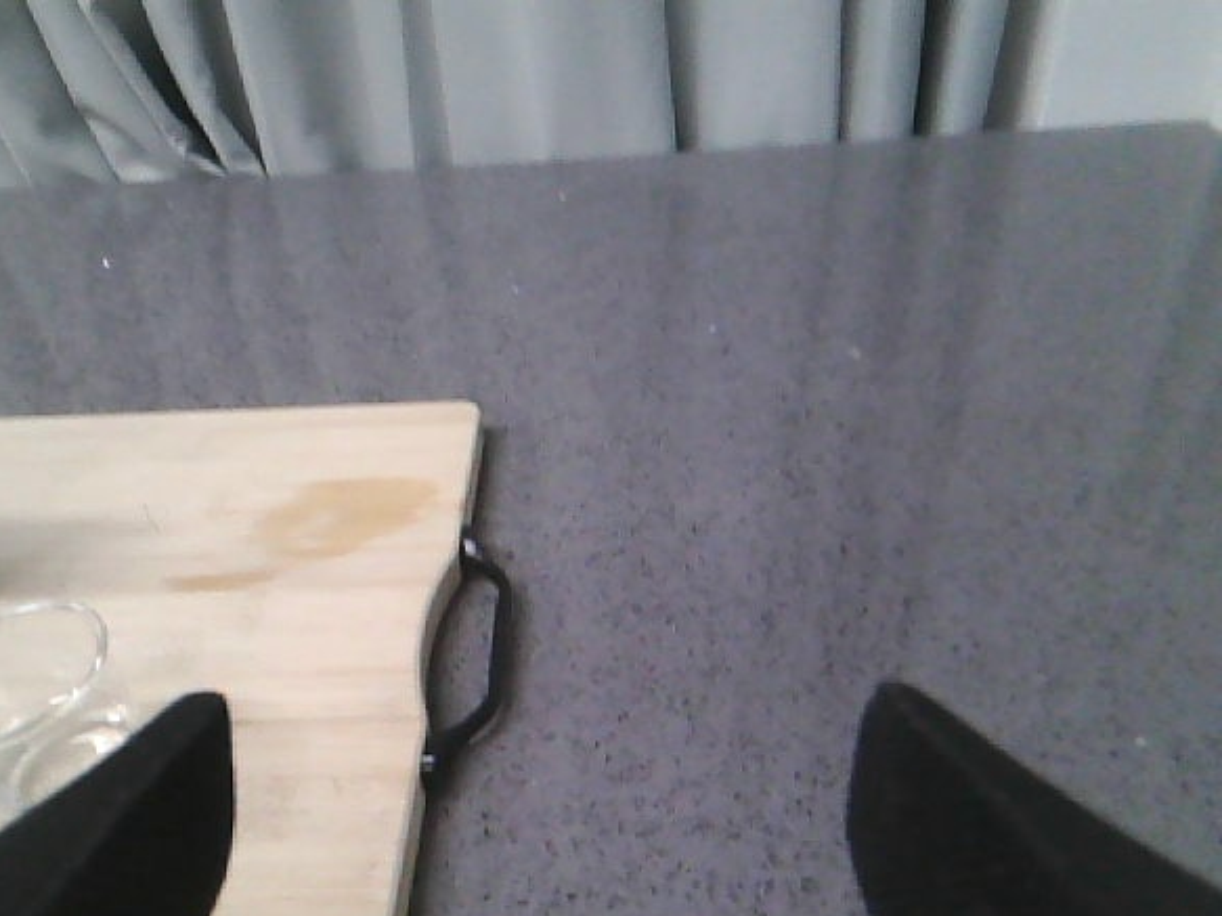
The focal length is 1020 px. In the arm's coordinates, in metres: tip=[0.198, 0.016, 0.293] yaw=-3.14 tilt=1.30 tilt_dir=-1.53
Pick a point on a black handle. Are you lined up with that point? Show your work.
Black handle: at (441, 749)
Where the gripper would land, going straight down: below the image
Offset right in the image ≈ -0.057 m
Offset up in the image ≈ 0.132 m
Image right, in the arm's axes = (cos(yaw), sin(yaw)) = (cos(-3.14), sin(-3.14)) = (-1.000, -0.002)
Image up, in the arm's axes = (-sin(yaw), cos(yaw)) = (0.002, -1.000)
Move = offset right · image right + offset up · image up = -0.057 · (-1.000, -0.002) + 0.132 · (0.002, -1.000) = (0.057, -0.132) m
New position = tip + move = (0.198, 0.016) + (0.057, -0.132) = (0.255, -0.116) m
Length of the move = √(0.057² + (-0.132)²) = 0.144 m
Lined up (within 0.02 m)? 0.144 ≥ 0.02, so no
